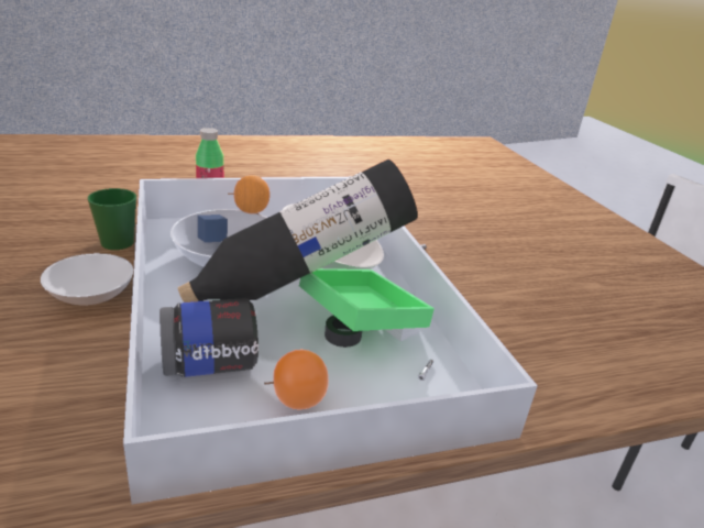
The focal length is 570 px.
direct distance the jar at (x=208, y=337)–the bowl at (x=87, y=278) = 11.8 in
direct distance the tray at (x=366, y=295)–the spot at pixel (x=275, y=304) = 5.2 in
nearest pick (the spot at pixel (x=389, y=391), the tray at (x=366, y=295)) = the spot at pixel (x=389, y=391)
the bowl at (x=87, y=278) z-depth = 31.7 in
